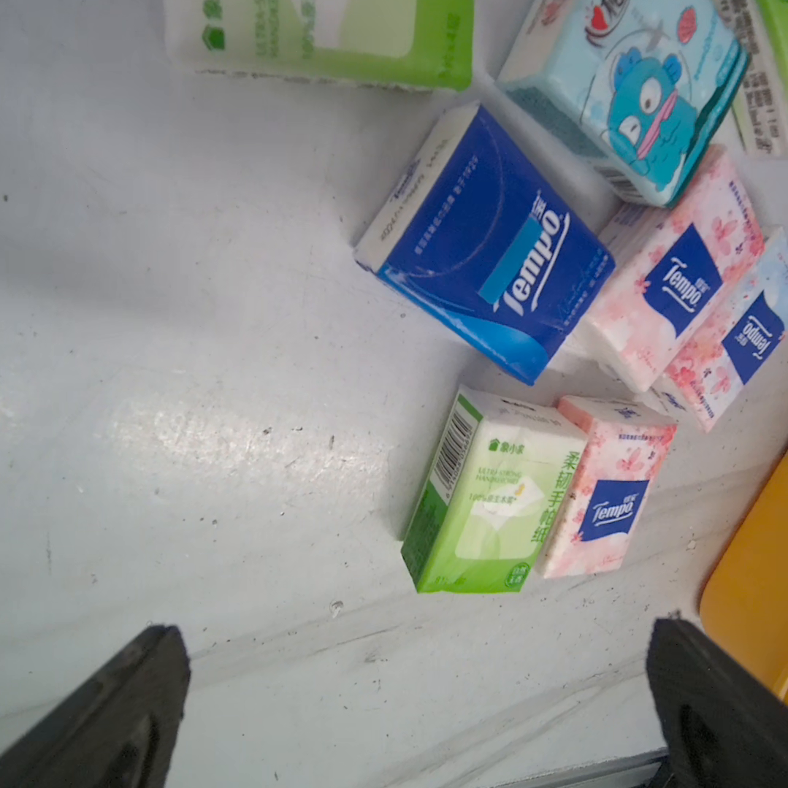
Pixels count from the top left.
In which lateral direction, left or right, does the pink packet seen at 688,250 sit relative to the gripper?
right
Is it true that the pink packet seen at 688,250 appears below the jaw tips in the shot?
no
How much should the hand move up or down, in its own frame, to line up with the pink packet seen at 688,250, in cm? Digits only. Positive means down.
-4.2
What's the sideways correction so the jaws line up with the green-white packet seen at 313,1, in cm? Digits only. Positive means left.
1.8
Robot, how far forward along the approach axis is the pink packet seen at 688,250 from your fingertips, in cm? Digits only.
10.9
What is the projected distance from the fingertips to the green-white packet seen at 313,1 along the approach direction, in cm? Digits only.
6.6
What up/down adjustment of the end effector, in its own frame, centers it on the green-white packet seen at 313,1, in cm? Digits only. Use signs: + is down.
-10.5
